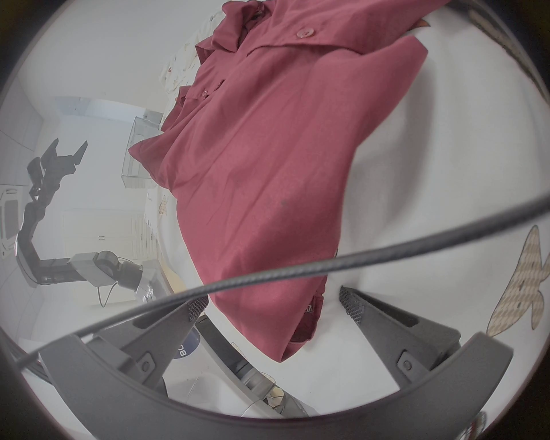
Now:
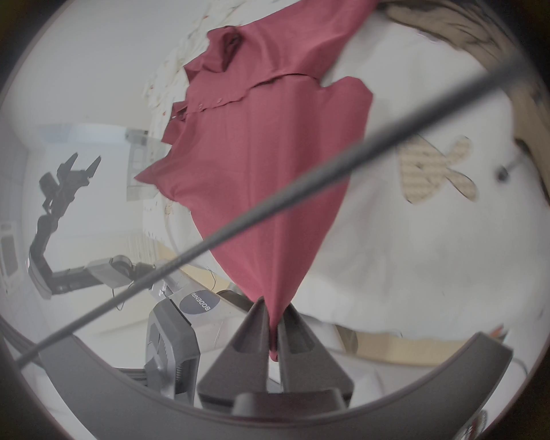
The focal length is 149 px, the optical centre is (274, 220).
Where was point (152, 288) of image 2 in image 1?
[137, 291]
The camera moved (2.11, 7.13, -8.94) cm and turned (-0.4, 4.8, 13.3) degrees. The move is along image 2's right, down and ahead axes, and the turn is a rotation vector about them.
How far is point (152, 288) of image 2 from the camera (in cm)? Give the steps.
Match in image 1: (137, 291)
Lens distortion: too large to triangulate
Depth ≈ 37.8 cm
